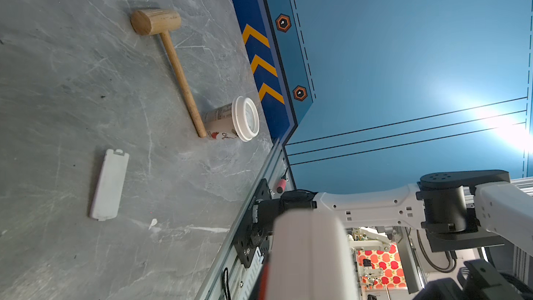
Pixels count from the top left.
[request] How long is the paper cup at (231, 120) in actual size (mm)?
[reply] Somewhere around 90 millimetres.
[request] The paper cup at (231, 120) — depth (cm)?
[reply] It's roughly 39.3 centimetres from the lens.
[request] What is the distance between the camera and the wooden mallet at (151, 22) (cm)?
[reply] That's 30.0 centimetres.
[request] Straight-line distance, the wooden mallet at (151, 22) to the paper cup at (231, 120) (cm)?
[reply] 16.1 centimetres
